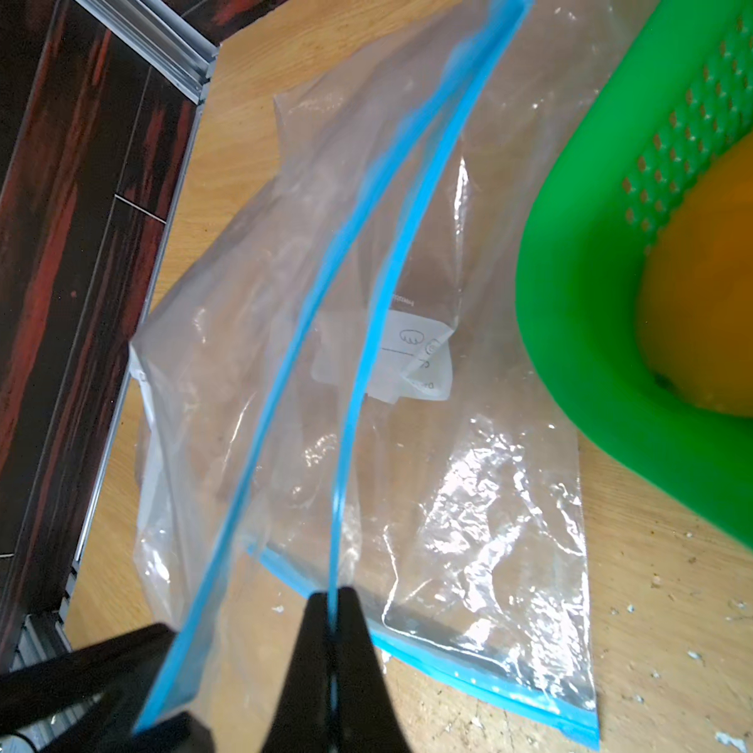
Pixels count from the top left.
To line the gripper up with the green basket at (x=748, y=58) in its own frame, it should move 0.135 metres right and 0.112 metres up.
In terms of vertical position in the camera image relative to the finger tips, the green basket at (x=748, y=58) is further up.
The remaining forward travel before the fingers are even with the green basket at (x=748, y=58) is 0.100 metres.
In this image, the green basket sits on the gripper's right.
